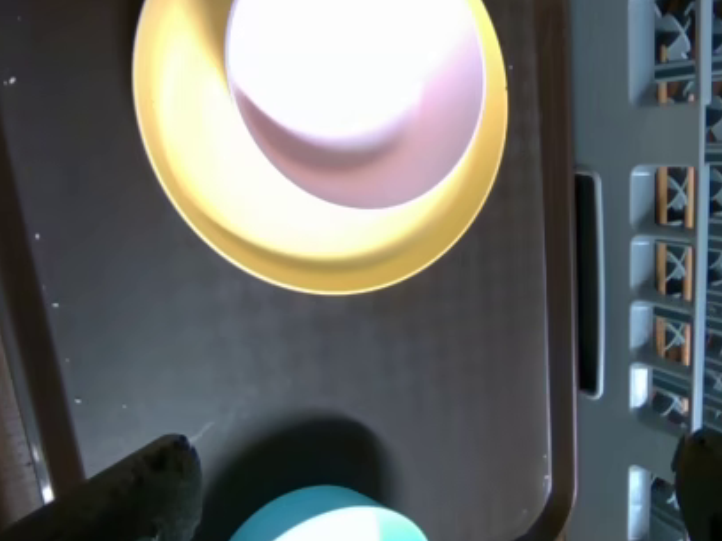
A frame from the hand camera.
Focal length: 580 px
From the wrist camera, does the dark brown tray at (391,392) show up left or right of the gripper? left
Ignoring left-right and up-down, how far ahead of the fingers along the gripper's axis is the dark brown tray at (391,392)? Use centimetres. 19.4
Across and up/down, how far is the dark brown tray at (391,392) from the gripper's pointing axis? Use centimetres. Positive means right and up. [-2.4, -14.3]
